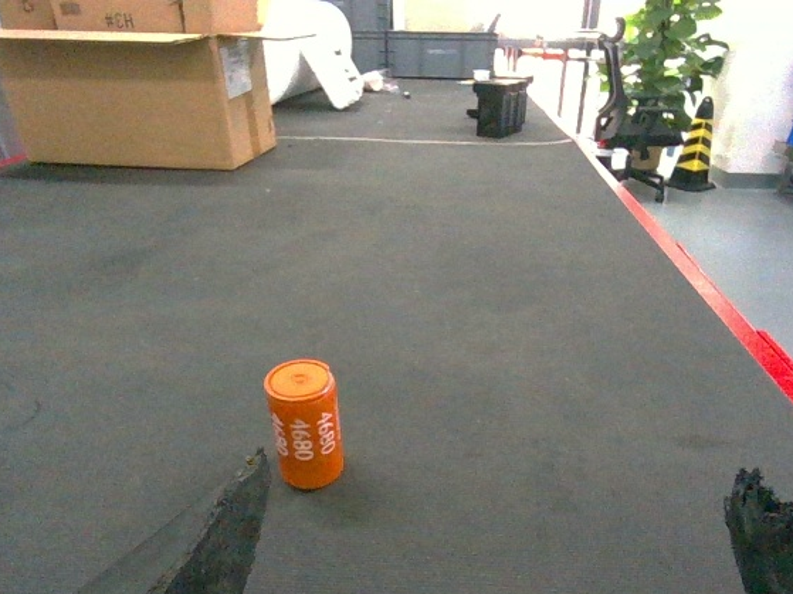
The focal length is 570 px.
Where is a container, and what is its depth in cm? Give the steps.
Location: (300, 386)
Edge pixels: (295, 360), (319, 488)
Apparent span = √((319 − 295)² + (488 − 360)²) = 130 px
Real span ≈ 9.1 cm
Distance = focal length × real span ÷ apparent span = 570 × 9.1 ÷ 130 = 39.9 cm
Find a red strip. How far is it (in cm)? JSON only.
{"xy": [16, 159], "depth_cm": 125.3}
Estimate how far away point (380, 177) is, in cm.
114.3
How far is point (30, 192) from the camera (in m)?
1.028
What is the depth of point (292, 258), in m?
0.770
